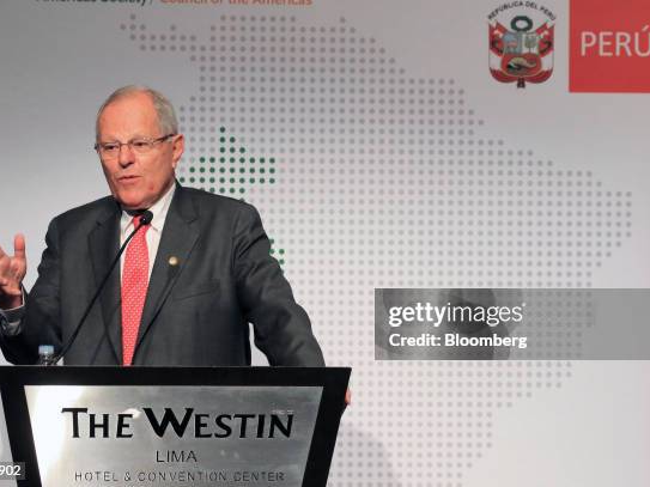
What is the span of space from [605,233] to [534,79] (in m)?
0.64

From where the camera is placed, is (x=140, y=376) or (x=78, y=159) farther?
(x=78, y=159)

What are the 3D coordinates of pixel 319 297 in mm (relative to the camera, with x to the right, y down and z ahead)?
(-22, 201, 8352)

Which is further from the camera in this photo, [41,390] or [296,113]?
[296,113]

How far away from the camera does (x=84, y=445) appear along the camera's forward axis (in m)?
4.49

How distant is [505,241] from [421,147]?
0.47 m

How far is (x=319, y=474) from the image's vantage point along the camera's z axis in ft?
15.1

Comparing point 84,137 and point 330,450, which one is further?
point 84,137

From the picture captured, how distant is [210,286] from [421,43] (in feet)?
7.82

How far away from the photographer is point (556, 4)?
27.9ft

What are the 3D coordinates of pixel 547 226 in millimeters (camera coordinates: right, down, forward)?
(843, -63, 8483)

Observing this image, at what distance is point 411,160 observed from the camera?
27.6ft

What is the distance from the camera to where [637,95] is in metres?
8.55

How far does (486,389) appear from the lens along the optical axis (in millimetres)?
8450

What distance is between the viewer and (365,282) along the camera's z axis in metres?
8.37

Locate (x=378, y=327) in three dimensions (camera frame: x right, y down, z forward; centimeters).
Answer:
(20, 31, 839)

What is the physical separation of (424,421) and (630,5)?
1771 millimetres

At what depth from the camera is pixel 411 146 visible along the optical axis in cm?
842

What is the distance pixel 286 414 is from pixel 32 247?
12.7 feet

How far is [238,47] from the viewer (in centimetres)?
832

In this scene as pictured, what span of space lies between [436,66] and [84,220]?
2173 mm
